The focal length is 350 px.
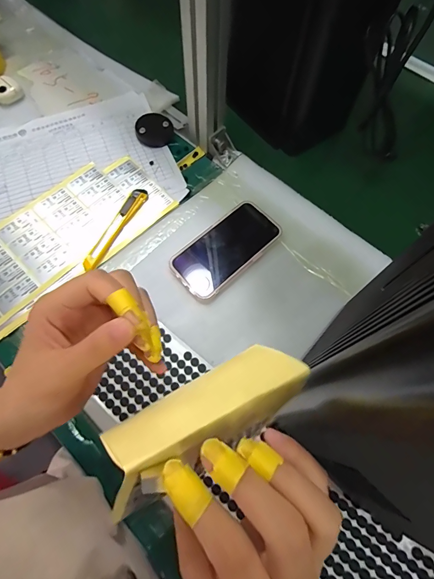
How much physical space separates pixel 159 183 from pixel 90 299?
34.2 cm

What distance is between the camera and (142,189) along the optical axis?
508mm

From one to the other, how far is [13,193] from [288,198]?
397mm

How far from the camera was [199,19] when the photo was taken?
0.360 meters

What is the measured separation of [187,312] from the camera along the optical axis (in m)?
0.443

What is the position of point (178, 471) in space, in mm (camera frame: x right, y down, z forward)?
(-17, 83, 176)

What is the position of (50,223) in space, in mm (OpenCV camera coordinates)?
(-230, -93, 485)

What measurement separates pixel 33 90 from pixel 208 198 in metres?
0.367

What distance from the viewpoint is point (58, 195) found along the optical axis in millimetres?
498

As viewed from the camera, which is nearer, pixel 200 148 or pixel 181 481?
pixel 181 481

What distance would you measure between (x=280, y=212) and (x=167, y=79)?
2.558 feet

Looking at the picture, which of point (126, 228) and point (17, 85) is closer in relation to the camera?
point (126, 228)

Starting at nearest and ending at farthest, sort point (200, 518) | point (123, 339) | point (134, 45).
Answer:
point (200, 518), point (123, 339), point (134, 45)

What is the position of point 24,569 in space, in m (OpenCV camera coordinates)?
(-0.114, 0.165, 0.235)

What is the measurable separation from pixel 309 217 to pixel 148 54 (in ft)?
2.639

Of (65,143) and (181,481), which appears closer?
(181,481)

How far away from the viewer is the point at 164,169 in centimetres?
52.9

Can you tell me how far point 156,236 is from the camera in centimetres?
48.5

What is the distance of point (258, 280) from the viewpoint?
0.463 meters

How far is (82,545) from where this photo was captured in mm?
274

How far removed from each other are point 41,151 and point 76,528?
0.486m

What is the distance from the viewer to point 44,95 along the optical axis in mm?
568

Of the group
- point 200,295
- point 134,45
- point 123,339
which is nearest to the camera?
point 123,339
